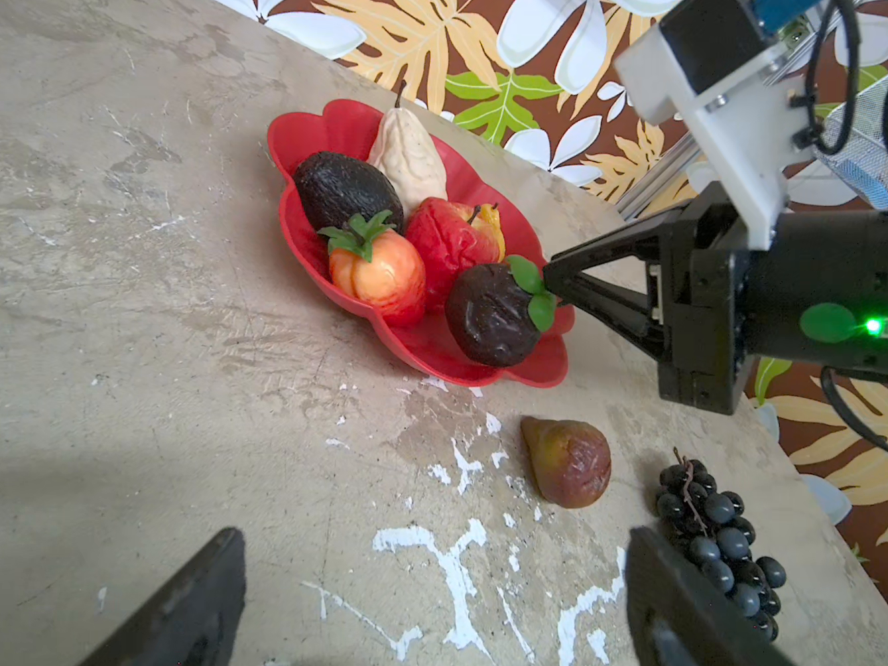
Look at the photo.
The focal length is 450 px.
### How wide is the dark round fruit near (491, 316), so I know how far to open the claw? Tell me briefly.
It measures about 0.048 m.

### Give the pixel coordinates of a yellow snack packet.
I don't see a yellow snack packet.

